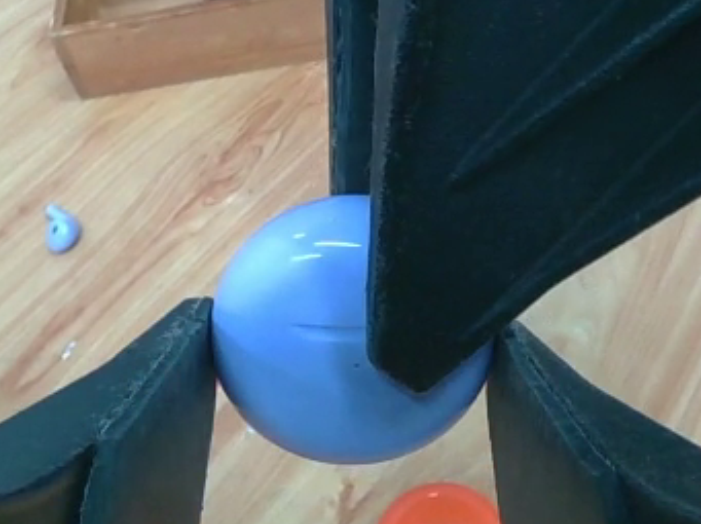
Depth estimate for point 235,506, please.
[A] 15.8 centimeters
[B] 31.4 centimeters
B
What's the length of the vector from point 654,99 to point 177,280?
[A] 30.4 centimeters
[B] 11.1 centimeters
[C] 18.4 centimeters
A
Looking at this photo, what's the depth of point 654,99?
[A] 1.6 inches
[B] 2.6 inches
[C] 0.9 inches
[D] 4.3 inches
D
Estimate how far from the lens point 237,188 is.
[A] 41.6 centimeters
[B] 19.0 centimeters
A
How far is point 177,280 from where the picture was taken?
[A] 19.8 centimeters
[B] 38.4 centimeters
B
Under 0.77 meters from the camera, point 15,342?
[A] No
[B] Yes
B
